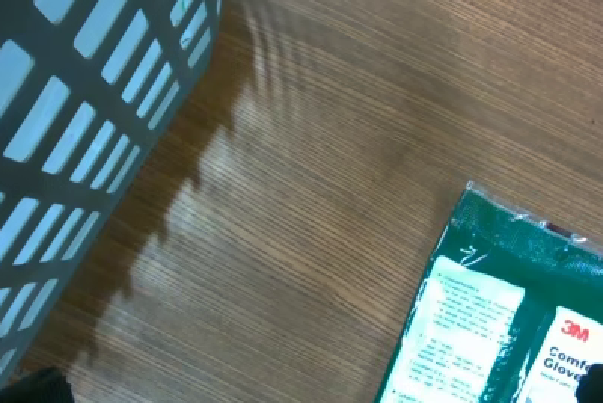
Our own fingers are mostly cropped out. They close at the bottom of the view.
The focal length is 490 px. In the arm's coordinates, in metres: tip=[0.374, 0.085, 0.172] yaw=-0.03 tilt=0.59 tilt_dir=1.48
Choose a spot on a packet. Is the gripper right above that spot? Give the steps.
Packet: pixel (535, 308)
Where the gripper would land: (315, 325)
Offset right in the picture ~ 0.122 m
Offset up in the picture ~ 0.010 m
Picture right, in the arm's axes = (cos(yaw), sin(yaw)) = (cos(-0.03), sin(-0.03)) = (1.000, -0.030)
Picture up, in the arm's axes = (-sin(yaw), cos(yaw)) = (0.030, 1.000)
Move = offset right * picture right + offset up * picture up = 0.122 * (1.000, -0.030) + 0.010 * (0.030, 1.000) = (0.122, 0.006) m
New position = tip + move = (0.374, 0.085) + (0.122, 0.006) = (0.496, 0.091) m
Length of the move = sqrt(0.122**2 + 0.006**2) = 0.122 m
Lined up (within 0.02 m)? 0.122 >= 0.02, so no
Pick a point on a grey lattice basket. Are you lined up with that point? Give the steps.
Grey lattice basket: pixel (27, 52)
Where the gripper would land: (315, 325)
Offset right in the picture ~ -0.074 m
Offset up in the picture ~ 0.078 m
Picture right, in the arm's axes = (cos(yaw), sin(yaw)) = (cos(-0.03), sin(-0.03)) = (1.000, -0.030)
Picture up, in the arm's axes = (-sin(yaw), cos(yaw)) = (0.030, 1.000)
Move = offset right * picture right + offset up * picture up = -0.074 * (1.000, -0.030) + 0.078 * (0.030, 1.000) = (-0.072, 0.080) m
New position = tip + move = (0.374, 0.085) + (-0.072, 0.080) = (0.302, 0.165) m
Length of the move = sqrt((-0.072)**2 + 0.080**2) = 0.108 m
Lined up (within 0.02 m)? 0.108 >= 0.02, so no
